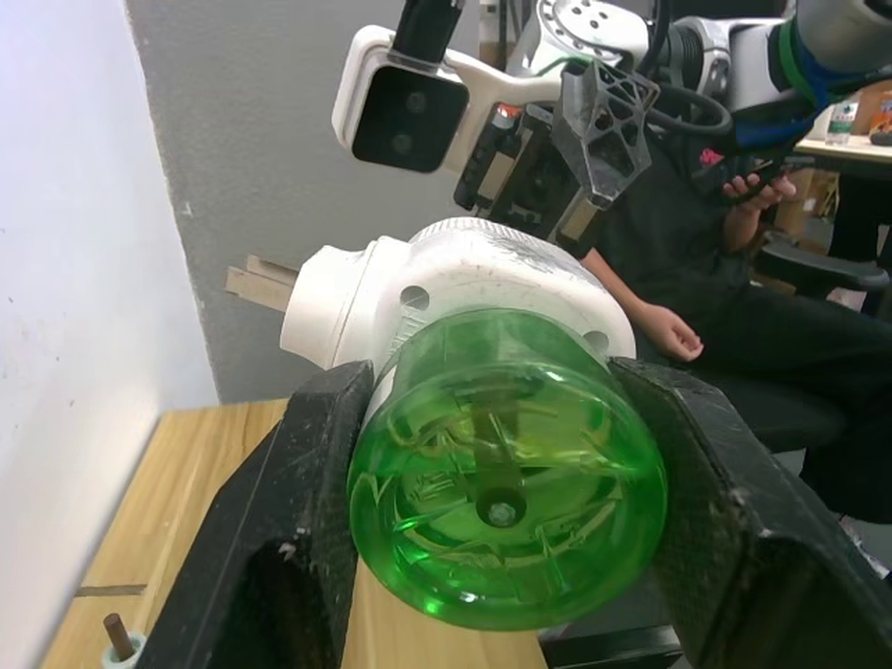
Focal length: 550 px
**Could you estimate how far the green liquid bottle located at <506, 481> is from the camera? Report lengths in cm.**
7.2cm

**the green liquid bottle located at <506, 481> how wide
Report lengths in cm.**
4.1cm

